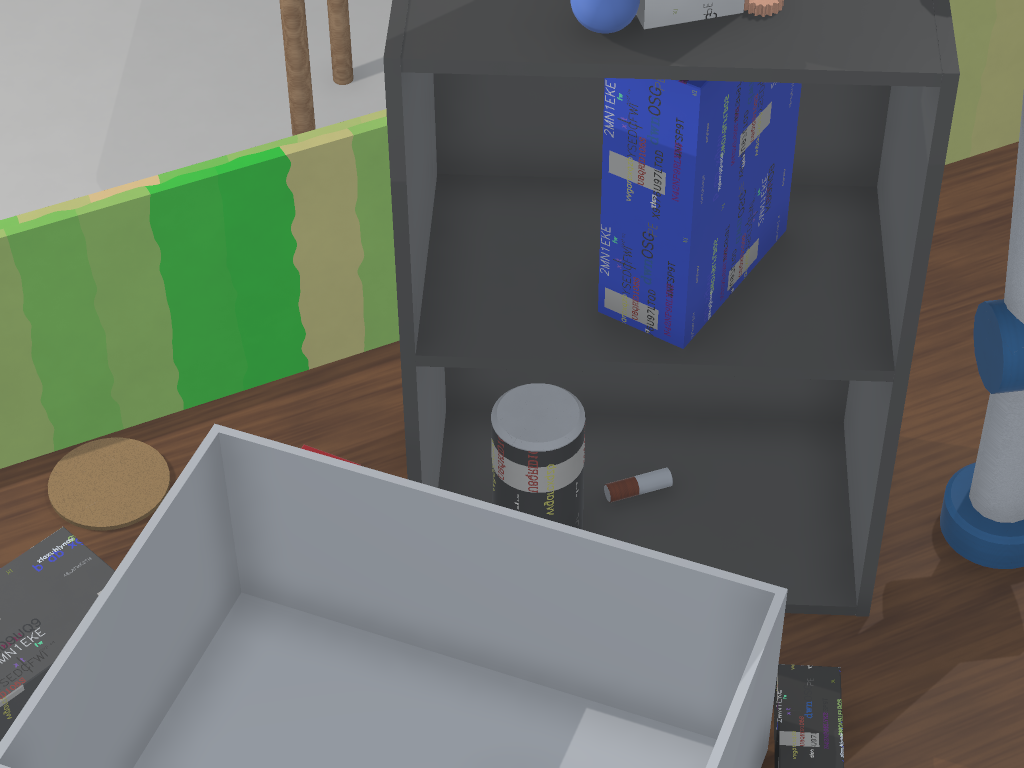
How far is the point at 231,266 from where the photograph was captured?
181.7 centimetres

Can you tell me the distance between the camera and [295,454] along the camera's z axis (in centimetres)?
149.1

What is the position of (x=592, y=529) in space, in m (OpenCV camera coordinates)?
(0.059, 0.107, 1.656)

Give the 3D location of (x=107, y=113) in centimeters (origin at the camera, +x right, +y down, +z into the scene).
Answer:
(-54.4, -36.4, 302.6)

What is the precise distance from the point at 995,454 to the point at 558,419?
31.0cm

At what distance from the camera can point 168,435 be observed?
1740mm

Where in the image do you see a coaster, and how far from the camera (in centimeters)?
(108, 483), 169.9 centimeters

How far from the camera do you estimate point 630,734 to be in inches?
60.37

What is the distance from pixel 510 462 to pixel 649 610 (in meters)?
0.167

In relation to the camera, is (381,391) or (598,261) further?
(381,391)

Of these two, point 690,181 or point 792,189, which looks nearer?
point 690,181

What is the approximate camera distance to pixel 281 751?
1525mm

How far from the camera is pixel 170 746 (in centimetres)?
152.9

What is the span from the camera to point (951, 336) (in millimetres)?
1813

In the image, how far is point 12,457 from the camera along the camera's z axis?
1850 millimetres

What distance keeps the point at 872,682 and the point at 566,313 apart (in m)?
0.346

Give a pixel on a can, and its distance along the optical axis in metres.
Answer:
(539, 453), 1.552 metres

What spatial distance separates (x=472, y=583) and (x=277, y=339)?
0.449 m

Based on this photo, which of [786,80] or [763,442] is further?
[763,442]
